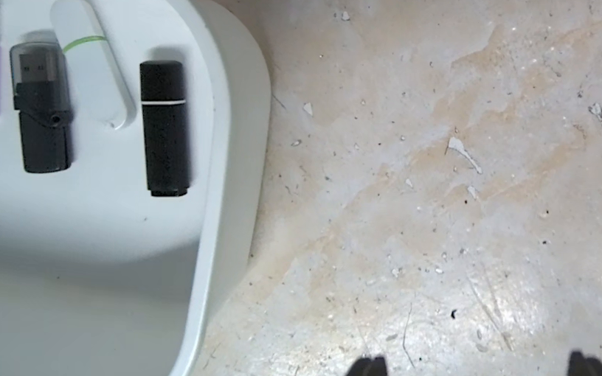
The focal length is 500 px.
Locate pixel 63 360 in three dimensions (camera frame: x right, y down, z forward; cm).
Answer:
(-8.9, 6.2, 25.0)

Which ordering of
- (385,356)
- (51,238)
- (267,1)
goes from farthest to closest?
(51,238)
(385,356)
(267,1)

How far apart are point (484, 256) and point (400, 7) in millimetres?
116

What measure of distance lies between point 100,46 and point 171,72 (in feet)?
0.113

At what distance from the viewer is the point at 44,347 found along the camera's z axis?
256 millimetres

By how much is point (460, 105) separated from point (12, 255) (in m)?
0.226

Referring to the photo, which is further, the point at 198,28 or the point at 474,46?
the point at 474,46

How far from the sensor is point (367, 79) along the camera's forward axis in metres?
0.227

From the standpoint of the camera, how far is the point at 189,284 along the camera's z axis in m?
0.271

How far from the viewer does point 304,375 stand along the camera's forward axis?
26.9 centimetres

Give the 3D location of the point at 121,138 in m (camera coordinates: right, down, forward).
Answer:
(-0.079, -0.024, 0.267)

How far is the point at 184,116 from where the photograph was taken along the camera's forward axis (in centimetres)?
25.2

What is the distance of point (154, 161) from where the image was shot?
25.4 cm

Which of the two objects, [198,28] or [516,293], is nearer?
[198,28]

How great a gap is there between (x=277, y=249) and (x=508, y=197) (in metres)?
0.113

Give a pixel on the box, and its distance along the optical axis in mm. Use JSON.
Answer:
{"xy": [229, 101], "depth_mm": 177}

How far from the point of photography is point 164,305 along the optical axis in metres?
0.273

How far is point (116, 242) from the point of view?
0.280m
